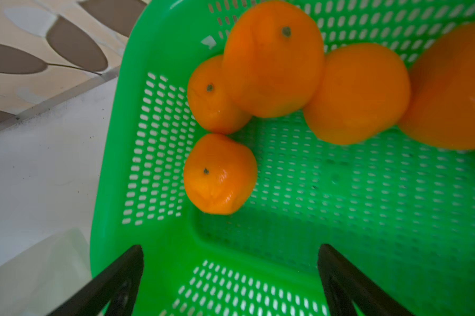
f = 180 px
How far is the oranges @ <273, 60> from the fingertips, broken down into sideways, up-down and forward-back (metres)? Positive means right and down and forward.

(0.030, -0.088, 0.075)

Along the approach vector, what's the offset from the TCP to the green basket @ <355, 192> (metres)?

0.076

The green basket @ <355, 192>, relative to the gripper: left side or right side?

right

